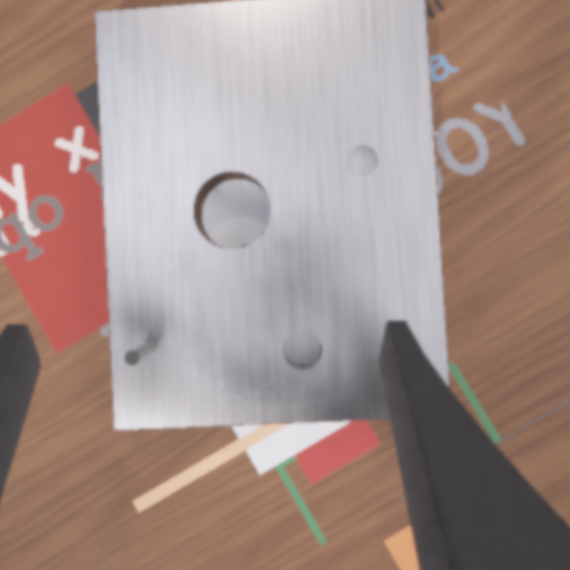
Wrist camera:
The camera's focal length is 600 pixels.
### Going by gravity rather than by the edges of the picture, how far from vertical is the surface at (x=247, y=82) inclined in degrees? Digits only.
90

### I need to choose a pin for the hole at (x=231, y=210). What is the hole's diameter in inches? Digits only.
1

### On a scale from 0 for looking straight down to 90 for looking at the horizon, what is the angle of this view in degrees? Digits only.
2

